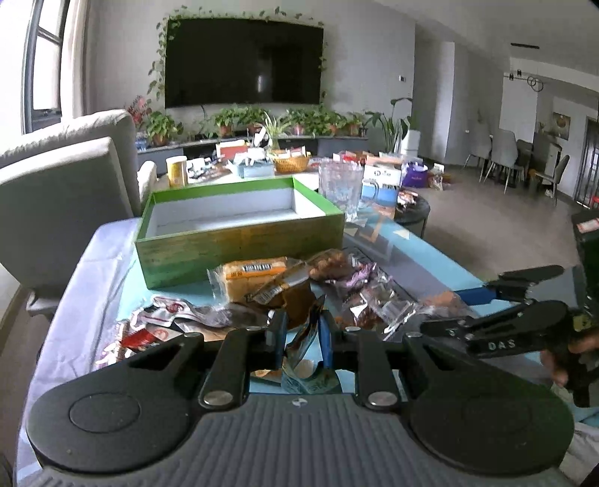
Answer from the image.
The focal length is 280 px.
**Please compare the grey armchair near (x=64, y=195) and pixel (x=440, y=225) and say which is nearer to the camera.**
The grey armchair near (x=64, y=195) is nearer the lens.

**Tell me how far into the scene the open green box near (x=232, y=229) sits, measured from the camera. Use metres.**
Looks like 0.32 metres.

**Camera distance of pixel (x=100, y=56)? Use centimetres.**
Around 155 centimetres.

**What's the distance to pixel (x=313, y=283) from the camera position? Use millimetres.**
Somewhere near 343 millimetres.

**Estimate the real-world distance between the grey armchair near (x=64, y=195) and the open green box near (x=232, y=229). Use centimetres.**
It comes to 53 centimetres.

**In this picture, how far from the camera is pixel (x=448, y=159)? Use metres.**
3.91 metres or so.

